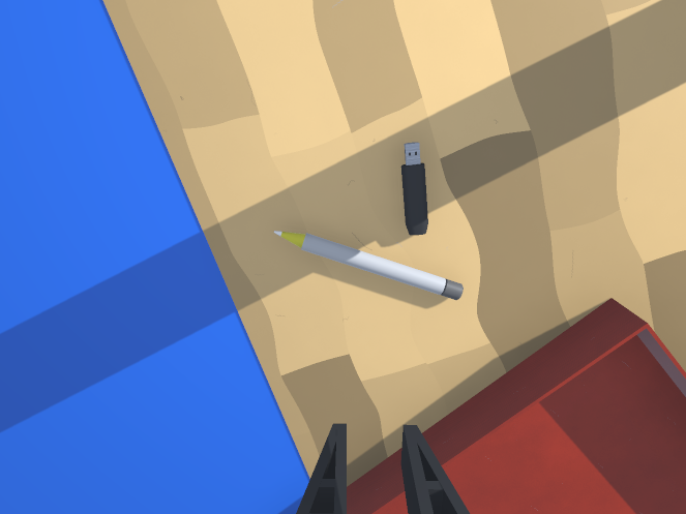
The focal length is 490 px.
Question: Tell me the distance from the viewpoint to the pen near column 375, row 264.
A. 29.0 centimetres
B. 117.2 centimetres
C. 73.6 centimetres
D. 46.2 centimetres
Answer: A

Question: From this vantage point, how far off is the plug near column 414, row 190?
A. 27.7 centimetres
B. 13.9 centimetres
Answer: A

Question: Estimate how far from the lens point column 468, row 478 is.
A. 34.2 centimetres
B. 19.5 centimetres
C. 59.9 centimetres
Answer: A

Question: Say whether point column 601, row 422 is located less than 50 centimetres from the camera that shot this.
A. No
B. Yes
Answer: B

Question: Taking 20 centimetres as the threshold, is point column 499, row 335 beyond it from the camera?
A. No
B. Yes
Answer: B

